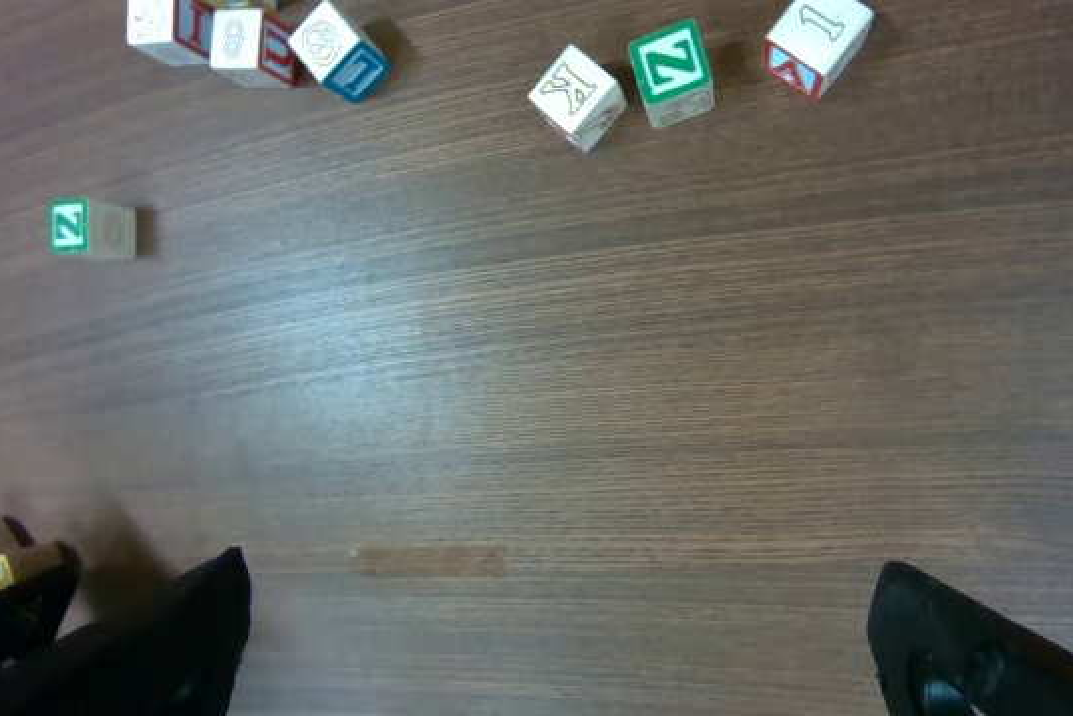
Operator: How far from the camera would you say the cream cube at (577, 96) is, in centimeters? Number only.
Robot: 28.0
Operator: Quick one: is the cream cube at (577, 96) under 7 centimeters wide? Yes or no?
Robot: yes
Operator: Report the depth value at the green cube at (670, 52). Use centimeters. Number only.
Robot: 26.9
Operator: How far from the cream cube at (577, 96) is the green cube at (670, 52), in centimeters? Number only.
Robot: 4.3
